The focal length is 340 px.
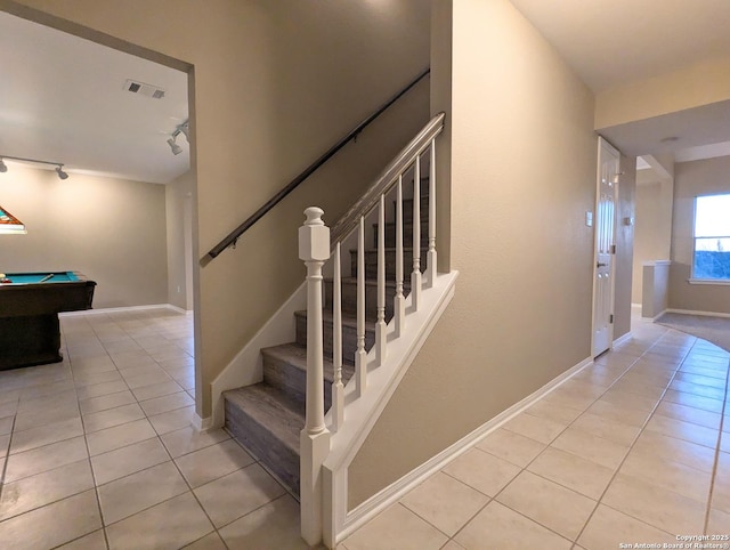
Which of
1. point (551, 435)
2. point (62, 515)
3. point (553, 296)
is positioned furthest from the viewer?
point (553, 296)

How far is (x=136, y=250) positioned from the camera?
6496 mm

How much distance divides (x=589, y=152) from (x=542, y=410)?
2.27 meters

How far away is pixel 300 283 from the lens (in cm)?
246

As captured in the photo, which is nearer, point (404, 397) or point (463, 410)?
point (404, 397)

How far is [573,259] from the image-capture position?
9.23 ft

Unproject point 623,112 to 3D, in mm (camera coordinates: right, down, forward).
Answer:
(2181, -1372, 2889)

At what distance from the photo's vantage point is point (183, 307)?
20.3 ft

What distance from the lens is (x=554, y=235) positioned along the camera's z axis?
2.54 meters

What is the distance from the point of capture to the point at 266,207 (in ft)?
7.08

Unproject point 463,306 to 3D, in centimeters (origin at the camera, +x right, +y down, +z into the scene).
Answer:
(51, 16, 178)

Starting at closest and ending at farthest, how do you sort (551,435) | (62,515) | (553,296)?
(62,515), (551,435), (553,296)

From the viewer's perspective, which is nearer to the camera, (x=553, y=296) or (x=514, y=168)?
(x=514, y=168)

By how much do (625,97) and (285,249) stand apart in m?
3.07

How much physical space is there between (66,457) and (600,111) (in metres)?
4.51

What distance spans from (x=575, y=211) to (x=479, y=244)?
60.5 inches

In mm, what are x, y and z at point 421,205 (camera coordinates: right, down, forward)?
(419, -512, 2537)

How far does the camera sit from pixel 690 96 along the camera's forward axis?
252cm

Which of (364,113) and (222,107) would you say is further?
(364,113)

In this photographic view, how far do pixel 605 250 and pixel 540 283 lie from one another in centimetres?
154

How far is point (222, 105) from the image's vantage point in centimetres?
201

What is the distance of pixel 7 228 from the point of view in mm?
3314

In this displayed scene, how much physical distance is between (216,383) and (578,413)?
2.30 m
